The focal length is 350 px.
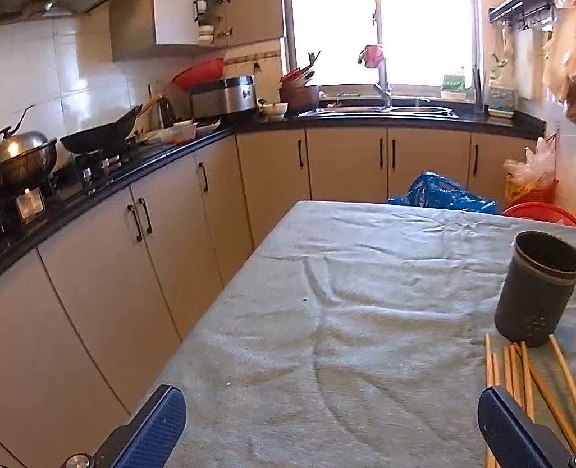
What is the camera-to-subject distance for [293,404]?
0.885 ft

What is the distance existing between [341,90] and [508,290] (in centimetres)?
194.7

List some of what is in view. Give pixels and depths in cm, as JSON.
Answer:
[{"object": "dark grey utensil holder", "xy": [538, 290], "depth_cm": 25.8}, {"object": "counter", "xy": [112, 178], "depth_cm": 99.5}]

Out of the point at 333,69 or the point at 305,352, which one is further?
the point at 333,69

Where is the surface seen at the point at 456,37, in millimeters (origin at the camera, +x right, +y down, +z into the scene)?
(929, -1219, 1631)

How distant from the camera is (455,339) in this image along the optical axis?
1.026 ft

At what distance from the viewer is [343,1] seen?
1.765 meters

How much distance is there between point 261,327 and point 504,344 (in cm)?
26.6

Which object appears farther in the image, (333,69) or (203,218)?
(333,69)

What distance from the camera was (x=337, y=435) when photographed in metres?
0.236

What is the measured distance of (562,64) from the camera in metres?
0.738

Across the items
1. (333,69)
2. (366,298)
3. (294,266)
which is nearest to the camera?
(366,298)

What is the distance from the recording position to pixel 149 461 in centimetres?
7.7

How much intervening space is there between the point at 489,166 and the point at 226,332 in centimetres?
141.0

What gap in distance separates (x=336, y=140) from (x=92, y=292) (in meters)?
1.162

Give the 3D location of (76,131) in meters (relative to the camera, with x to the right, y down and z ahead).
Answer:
(-0.964, -0.497, 1.310)

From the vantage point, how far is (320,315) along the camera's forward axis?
378 mm

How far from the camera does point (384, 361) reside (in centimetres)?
30.3
